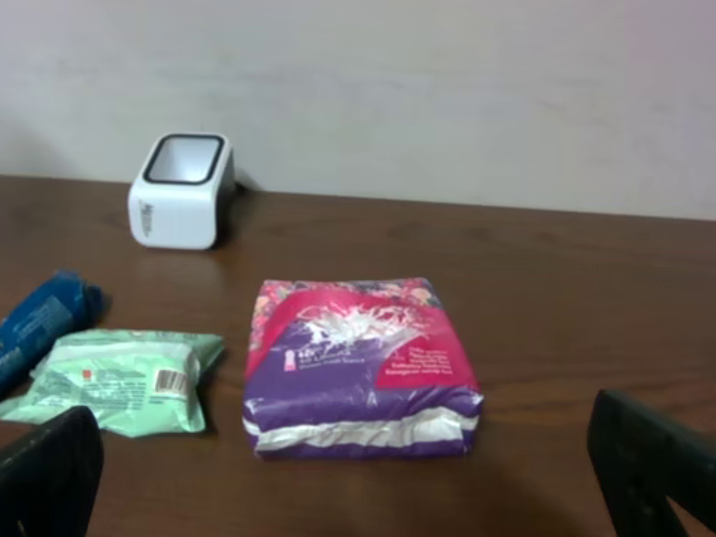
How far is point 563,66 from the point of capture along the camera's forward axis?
1.774 ft

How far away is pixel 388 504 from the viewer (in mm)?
265

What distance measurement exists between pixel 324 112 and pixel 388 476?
1.422 ft

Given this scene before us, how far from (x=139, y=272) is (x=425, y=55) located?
384mm

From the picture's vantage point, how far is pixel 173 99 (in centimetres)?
58.2

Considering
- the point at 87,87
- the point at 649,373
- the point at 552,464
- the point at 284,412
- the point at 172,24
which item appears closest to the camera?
the point at 284,412

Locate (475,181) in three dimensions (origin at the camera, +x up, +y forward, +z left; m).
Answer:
(0.109, 0.611, -0.145)

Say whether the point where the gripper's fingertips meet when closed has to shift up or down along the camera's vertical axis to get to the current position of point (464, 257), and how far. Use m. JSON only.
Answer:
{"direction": "up", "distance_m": 0.046}

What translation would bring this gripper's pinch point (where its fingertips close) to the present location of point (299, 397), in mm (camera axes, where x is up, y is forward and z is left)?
(-35, 164, 27)

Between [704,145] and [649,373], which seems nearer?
[649,373]

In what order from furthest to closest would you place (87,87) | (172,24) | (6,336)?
(87,87) > (172,24) > (6,336)

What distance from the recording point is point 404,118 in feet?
1.897

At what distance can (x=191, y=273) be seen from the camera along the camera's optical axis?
454 millimetres

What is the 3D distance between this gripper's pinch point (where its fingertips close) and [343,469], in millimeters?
205

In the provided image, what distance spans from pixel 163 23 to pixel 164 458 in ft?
1.589

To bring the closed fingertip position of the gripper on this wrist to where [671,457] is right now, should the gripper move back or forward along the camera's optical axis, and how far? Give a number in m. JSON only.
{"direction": "back", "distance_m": 0.021}

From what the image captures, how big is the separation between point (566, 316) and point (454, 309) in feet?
0.312

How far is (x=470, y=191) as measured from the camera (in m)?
0.618

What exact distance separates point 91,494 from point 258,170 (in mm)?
565

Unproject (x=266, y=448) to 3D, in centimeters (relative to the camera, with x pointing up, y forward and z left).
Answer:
(-9.9, 26.5, 5.1)

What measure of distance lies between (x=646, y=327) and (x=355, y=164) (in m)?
0.361

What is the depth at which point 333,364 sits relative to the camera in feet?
0.902

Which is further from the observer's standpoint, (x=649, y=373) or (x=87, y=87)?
(x=87, y=87)

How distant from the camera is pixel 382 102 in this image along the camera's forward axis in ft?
1.869

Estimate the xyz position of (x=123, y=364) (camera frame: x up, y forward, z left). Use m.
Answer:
(-0.060, 0.296, 0.147)

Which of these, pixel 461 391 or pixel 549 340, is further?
pixel 549 340

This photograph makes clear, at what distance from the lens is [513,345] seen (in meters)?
0.388
